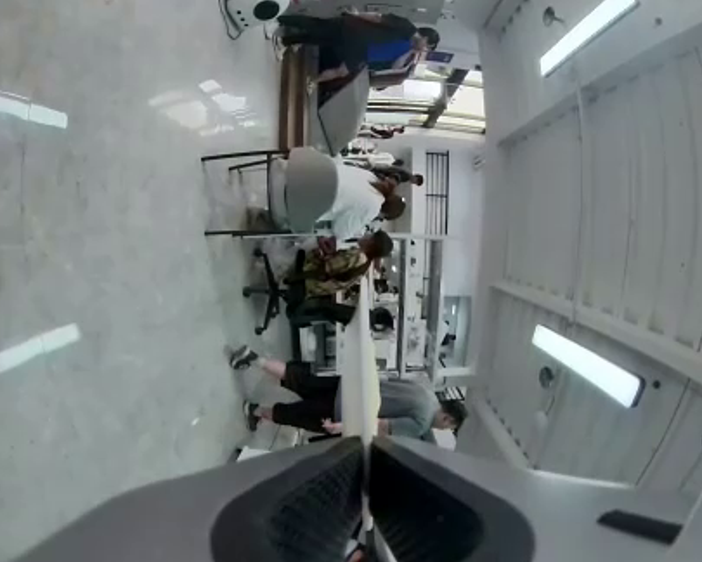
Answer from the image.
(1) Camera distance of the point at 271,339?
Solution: approx. 2.13 m
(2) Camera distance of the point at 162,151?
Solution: approx. 0.91 m
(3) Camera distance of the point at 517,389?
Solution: approx. 2.45 m
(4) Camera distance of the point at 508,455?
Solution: approx. 2.14 m
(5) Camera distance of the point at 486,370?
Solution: approx. 3.15 m
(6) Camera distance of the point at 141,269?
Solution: approx. 0.83 m
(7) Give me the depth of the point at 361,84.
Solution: approx. 3.00 m
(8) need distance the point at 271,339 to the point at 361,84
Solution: approx. 3.27 m
